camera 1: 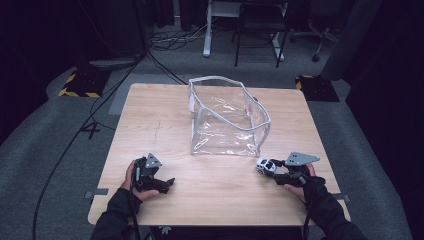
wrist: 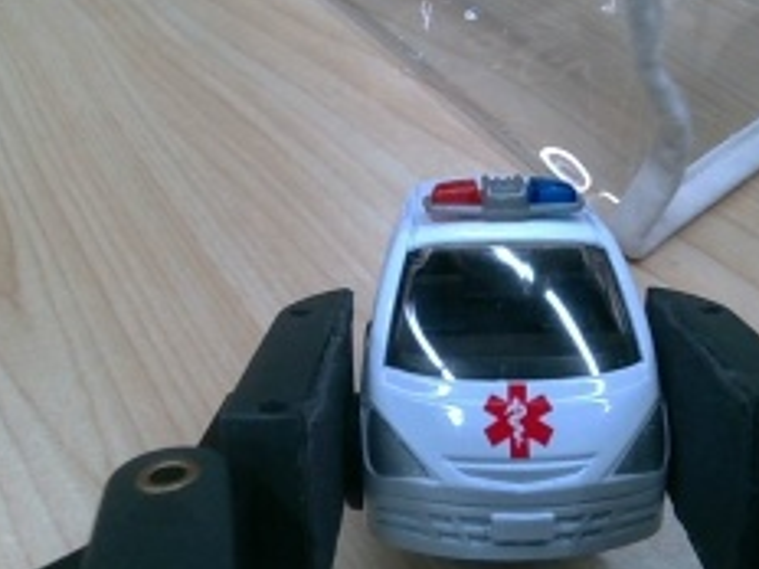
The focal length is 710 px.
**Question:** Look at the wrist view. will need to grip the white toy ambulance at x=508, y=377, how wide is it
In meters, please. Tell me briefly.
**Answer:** Probably around 0.034 meters.

